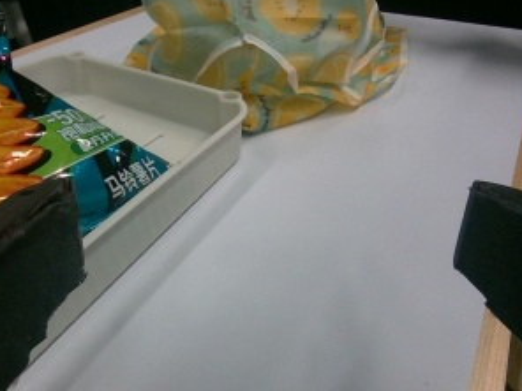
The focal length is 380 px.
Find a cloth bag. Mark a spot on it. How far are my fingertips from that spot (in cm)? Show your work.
Where the fingertips would meet: at (265, 205), depth ≈ 11.4 cm
Cloth bag: at (272, 34), depth ≈ 28.4 cm
Ahead = object depth − fingertip depth = 28.4 − 11.4 = 17.0 cm
Right of the fingertips ≈ 2.0 cm
Down from the fingertips ≈ -11.6 cm
Distance = √(ahead² + right² + down²) = √(17.0² + 2.0² + (-11.6)²) = 20.7 cm
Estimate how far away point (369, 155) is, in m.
0.284
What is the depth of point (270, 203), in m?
0.245
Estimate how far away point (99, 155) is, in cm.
20.0
